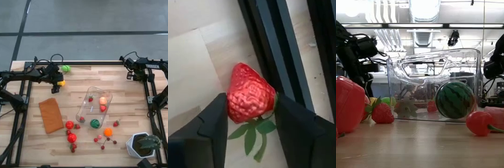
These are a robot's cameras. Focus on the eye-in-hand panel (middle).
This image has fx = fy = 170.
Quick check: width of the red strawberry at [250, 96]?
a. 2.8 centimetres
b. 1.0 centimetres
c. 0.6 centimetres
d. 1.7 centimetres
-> a
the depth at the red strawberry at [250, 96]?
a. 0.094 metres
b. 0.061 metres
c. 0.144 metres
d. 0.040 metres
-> a
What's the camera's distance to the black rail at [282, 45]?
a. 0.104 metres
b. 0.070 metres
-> a
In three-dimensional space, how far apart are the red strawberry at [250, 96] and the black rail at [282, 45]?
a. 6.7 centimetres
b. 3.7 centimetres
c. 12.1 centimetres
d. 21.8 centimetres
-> b
